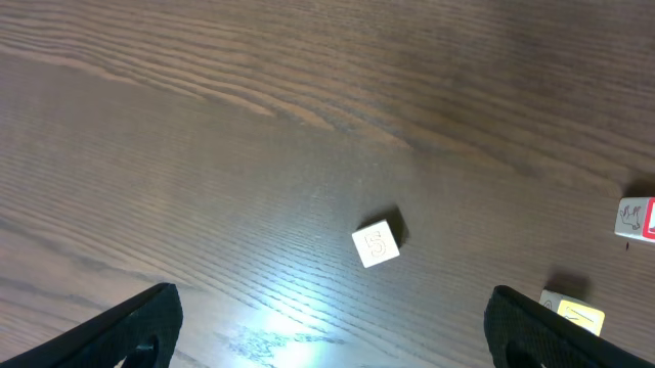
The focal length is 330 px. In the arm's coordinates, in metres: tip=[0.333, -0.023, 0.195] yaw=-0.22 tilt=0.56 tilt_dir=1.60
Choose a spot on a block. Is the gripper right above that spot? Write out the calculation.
Block: pixel (376, 244)
Going straight down, the gripper lands at: (361, 244)
Gap right in the picture: about 0.012 m
Gap up in the picture: about 0.000 m
Picture right, in the arm's axes = (cos(yaw), sin(yaw)) = (cos(-0.22), sin(-0.22)) = (0.976, -0.218)
Picture up, in the arm's axes = (-sin(yaw), cos(yaw)) = (0.218, 0.976)
Move = gap right * picture right + gap up * picture up = 0.012 * (0.976, -0.218) + 0.000 * (0.218, 0.976) = (0.012, -0.003) m
Target = tip + move = (0.333, -0.023) + (0.012, -0.003) = (0.345, -0.026) m
Length of the move = sqrt(0.012^2 + (-0.003)^2) = 0.012 m
Lined up (within 0.02 m)? 0.012 < 0.02, so yes
